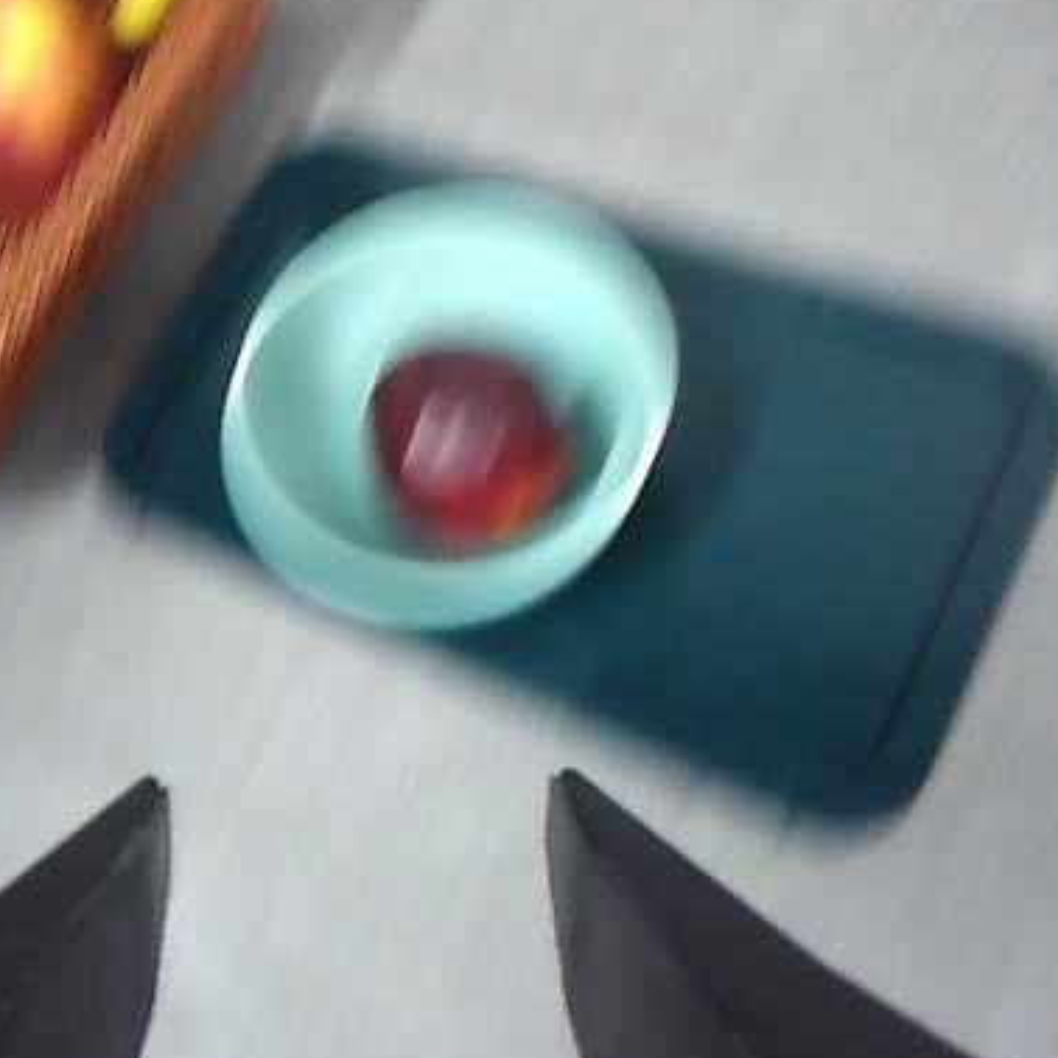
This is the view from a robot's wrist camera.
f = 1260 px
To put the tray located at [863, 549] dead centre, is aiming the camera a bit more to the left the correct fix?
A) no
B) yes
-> A)
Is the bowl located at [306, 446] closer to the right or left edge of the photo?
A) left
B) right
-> A)
